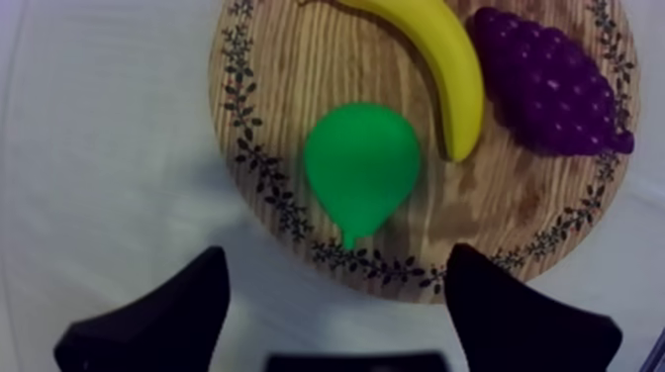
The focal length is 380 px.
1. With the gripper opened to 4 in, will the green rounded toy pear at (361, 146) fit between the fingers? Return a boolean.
true
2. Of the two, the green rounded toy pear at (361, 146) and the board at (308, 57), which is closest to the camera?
green rounded toy pear
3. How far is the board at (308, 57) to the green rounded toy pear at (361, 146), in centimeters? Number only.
8.5
